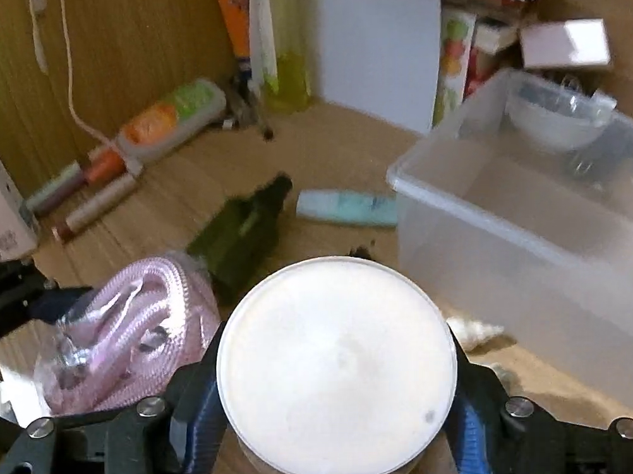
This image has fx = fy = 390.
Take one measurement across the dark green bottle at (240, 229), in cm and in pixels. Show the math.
Physical span ≈ 3.9 cm
Opposite edges: (219, 211), (269, 253)
Apparent span = sqrt((269 - 219)^2 + (253 - 211)^2) = 65 px
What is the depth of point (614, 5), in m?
0.220
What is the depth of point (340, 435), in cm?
7.6
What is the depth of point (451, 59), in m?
0.263
